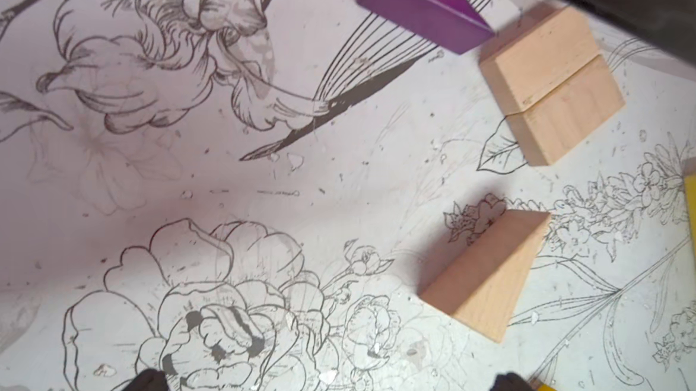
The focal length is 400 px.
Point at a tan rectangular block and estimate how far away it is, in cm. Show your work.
Position in the image: (555, 124)
Edges: (519, 146), (616, 82)
Span in pixels = √((616 − 519)² + (146 − 82)²) = 116 px
Physical span ≈ 6.3 cm
Distance = focal length × physical span / span in pixels = 400 × 6.3 / 116 = 21.7 cm
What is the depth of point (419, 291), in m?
0.19
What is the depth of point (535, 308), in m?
0.21
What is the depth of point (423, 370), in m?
0.19
